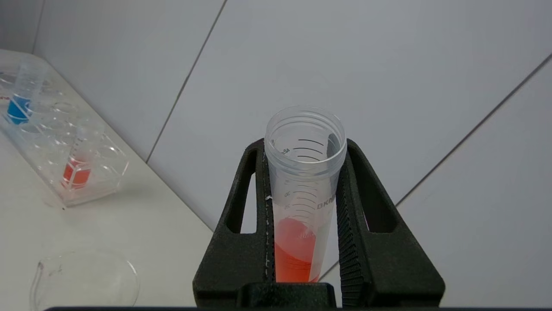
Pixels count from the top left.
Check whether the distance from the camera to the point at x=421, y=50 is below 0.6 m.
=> yes
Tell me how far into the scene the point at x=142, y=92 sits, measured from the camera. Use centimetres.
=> 54.4
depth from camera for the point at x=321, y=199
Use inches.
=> 4.5
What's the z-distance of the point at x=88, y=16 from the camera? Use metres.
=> 0.564
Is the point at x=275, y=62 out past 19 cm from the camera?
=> yes
